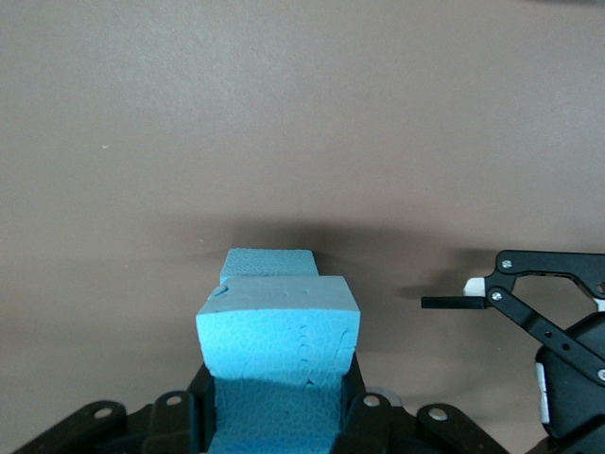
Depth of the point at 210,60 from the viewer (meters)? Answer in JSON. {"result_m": 0.234}
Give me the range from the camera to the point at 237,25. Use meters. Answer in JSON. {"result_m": 0.231}
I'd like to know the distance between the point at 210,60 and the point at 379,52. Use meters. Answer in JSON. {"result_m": 0.111}
